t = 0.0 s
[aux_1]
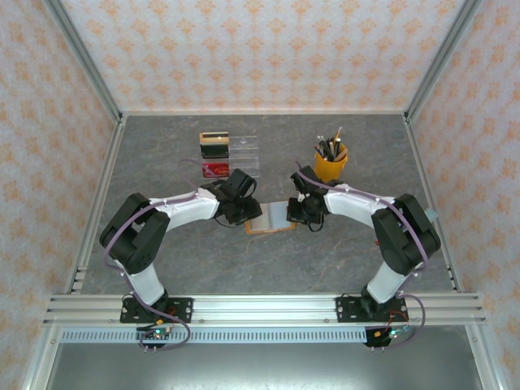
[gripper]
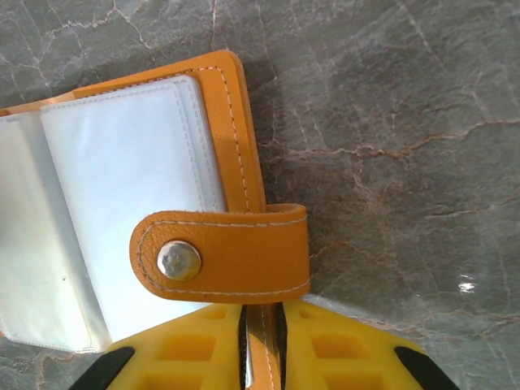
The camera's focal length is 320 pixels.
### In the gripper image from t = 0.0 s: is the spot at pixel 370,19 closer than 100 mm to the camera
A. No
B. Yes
B. Yes

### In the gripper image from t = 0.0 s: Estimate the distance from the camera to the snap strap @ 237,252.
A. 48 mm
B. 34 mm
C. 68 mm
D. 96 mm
C. 68 mm

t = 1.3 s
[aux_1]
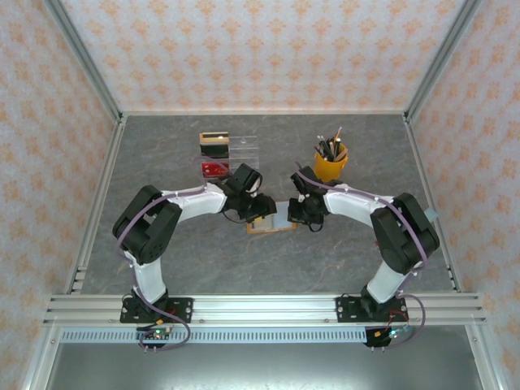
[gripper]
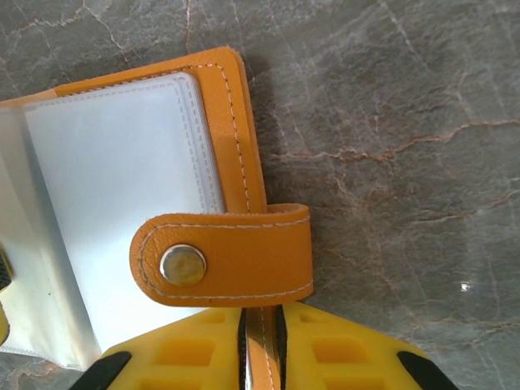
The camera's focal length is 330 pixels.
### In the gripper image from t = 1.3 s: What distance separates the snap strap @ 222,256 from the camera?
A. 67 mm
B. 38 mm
A. 67 mm

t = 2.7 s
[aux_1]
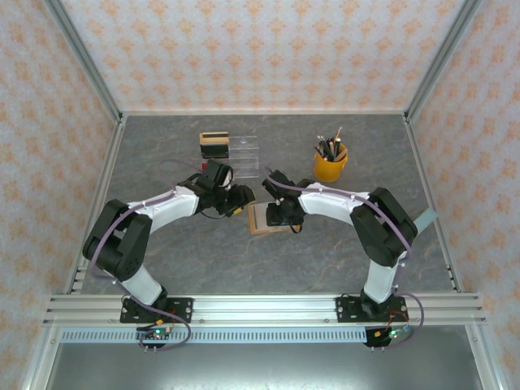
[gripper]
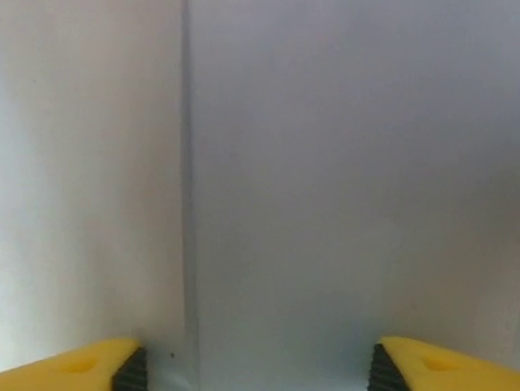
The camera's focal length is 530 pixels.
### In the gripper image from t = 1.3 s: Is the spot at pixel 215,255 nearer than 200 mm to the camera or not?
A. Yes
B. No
A. Yes

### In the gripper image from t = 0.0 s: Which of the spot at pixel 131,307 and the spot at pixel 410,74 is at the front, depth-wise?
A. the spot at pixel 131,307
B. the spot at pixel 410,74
B. the spot at pixel 410,74

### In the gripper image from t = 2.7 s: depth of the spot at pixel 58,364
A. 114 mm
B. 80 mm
B. 80 mm

